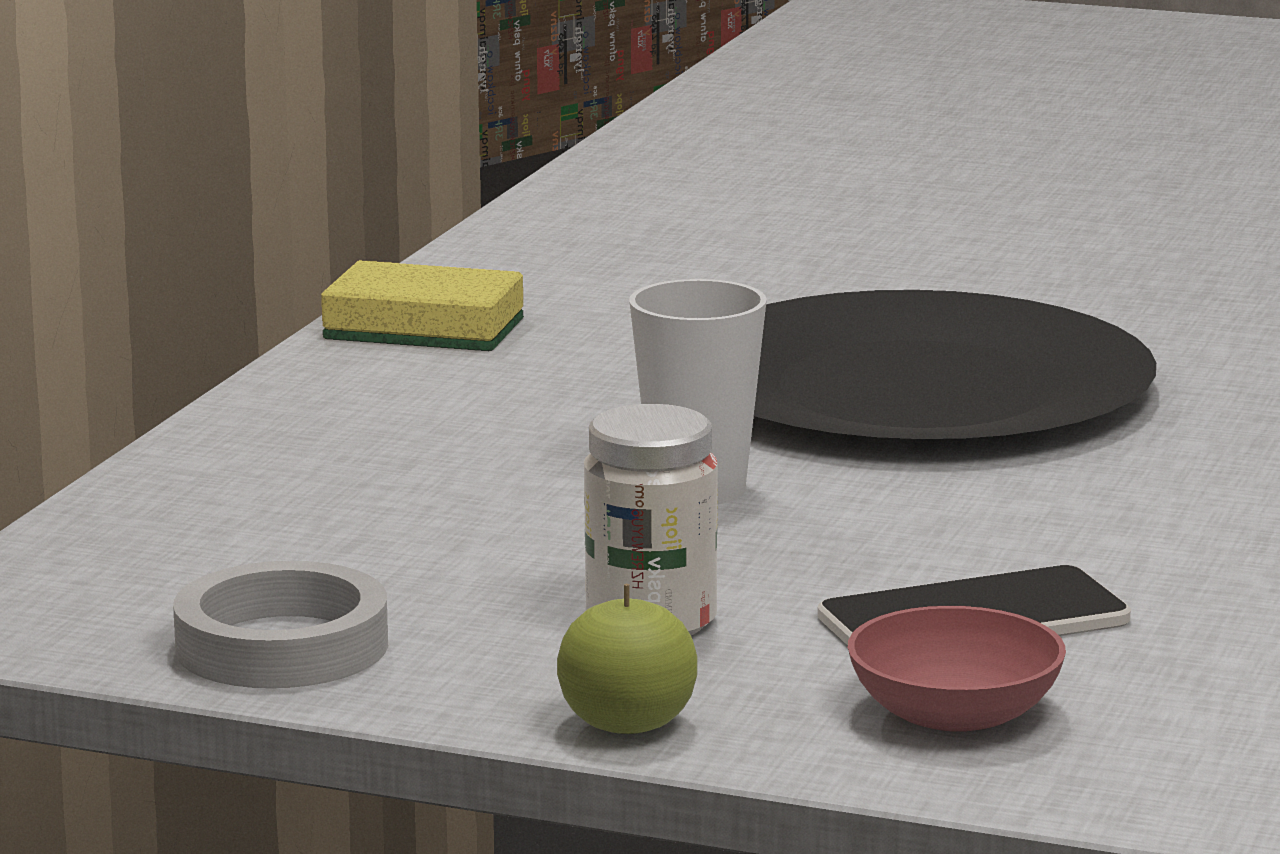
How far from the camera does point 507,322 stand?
2.235 m

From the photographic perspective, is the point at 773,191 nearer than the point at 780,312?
No

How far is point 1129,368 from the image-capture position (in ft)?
6.977

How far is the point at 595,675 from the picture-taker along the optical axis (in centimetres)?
166.0

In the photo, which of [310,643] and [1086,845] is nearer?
[1086,845]

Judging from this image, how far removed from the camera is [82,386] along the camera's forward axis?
8.728 ft

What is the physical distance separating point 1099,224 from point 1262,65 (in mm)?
462

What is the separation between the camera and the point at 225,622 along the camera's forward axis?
181.0 centimetres

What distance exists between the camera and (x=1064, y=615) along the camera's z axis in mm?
1797

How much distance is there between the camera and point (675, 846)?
3.622 metres

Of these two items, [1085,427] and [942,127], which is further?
[942,127]

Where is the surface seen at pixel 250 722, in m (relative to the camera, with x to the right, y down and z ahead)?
(-0.177, 0.134, 1.709)

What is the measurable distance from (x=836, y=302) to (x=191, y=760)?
2.137 ft

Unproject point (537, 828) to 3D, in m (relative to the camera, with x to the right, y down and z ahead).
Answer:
(-0.100, 0.390, 3.662)

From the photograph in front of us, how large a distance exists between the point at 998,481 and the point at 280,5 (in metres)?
1.071

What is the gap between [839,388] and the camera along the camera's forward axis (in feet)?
6.990

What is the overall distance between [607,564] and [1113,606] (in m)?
0.245

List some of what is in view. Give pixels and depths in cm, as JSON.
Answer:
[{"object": "plate", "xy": [941, 364], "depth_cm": 217.0}, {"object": "sponge", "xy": [423, 305], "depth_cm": 221.1}]
